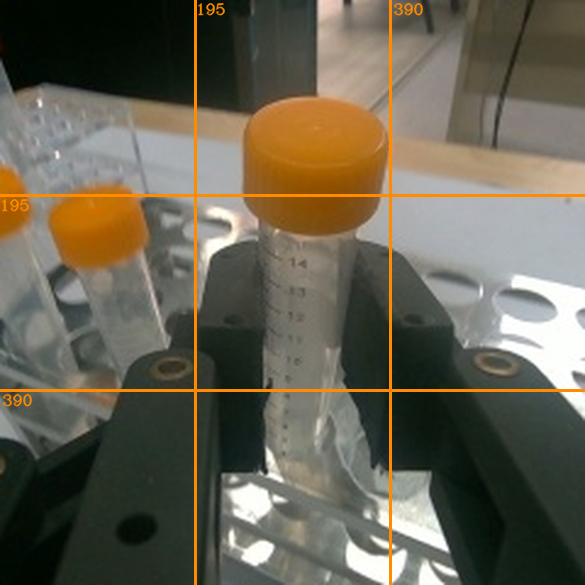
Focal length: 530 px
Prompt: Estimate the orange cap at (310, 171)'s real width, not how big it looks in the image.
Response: 18 millimeters.

